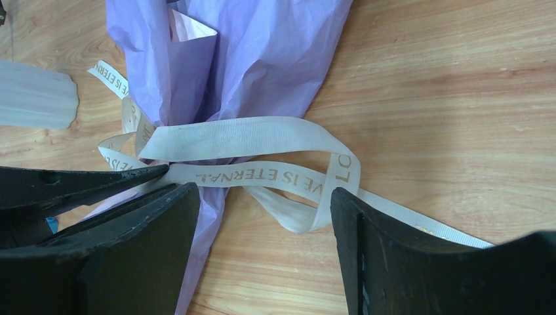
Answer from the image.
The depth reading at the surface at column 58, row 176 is 13.8 cm.
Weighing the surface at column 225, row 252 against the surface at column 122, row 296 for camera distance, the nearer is the surface at column 122, row 296.
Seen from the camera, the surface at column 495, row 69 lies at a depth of 17.0 cm.
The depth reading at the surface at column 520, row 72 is 16.4 cm.
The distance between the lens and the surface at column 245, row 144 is 18.0 cm.
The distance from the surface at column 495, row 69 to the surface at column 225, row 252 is 25.2 cm.
